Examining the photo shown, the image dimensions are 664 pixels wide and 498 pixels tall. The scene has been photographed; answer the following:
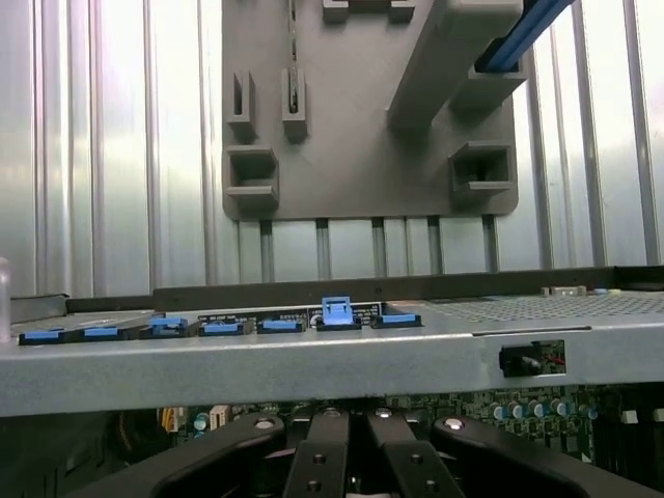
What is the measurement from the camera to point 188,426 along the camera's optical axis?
259 millimetres

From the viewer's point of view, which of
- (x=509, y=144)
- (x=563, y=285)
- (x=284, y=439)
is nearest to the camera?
(x=284, y=439)

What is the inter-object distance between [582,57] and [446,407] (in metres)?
0.276

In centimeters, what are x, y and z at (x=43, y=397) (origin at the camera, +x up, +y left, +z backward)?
(-4.1, 8.3, -11.6)

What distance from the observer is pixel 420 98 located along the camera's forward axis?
241mm

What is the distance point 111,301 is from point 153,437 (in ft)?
0.337

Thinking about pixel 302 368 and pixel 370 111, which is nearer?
pixel 302 368

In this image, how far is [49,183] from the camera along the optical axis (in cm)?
28.5

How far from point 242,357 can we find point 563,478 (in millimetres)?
82

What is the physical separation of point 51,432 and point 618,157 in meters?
0.381

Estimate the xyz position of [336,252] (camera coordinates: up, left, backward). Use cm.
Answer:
(0.1, -0.4, -29.1)

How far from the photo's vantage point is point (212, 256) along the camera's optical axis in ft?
0.947

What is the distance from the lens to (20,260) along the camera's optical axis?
0.278m

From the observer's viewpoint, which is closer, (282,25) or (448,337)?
(448,337)

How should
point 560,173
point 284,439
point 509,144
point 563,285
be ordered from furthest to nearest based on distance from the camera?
1. point 560,173
2. point 563,285
3. point 509,144
4. point 284,439

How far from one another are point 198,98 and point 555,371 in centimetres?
28.1

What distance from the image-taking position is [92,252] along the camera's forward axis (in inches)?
11.13

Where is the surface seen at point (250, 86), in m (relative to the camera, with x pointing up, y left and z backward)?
(0.112, 0.054, -0.273)

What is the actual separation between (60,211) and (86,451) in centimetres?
17.4

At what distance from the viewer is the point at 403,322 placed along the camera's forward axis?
0.141 metres

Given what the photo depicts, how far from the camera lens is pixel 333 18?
0.960ft

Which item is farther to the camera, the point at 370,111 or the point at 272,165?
the point at 370,111

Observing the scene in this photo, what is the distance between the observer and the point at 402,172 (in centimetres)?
29.1
